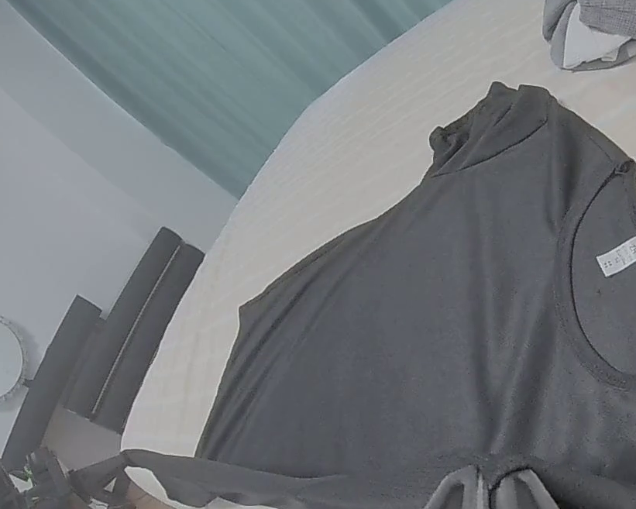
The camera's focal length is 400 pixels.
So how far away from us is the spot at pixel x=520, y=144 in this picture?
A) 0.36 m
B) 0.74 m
A)

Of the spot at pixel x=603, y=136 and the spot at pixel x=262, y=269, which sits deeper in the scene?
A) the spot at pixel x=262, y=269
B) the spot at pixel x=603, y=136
A)

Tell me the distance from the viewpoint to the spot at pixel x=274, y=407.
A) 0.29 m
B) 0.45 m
B)

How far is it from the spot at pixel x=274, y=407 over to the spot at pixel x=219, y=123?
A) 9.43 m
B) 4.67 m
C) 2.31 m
C)

